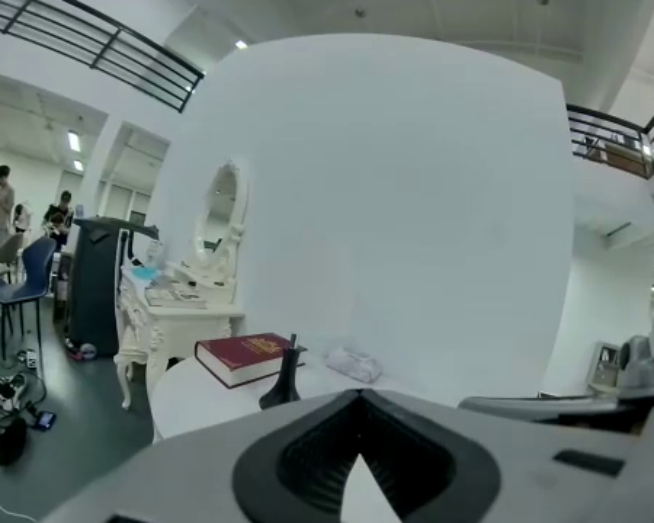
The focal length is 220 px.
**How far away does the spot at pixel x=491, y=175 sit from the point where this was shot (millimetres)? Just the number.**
602

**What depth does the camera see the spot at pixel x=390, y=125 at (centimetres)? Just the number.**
83.7

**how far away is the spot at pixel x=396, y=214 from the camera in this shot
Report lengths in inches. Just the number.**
29.9

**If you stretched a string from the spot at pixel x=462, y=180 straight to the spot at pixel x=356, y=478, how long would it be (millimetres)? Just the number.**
854

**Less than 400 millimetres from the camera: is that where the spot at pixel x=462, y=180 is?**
Nope

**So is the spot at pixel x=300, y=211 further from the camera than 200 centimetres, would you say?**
Nope

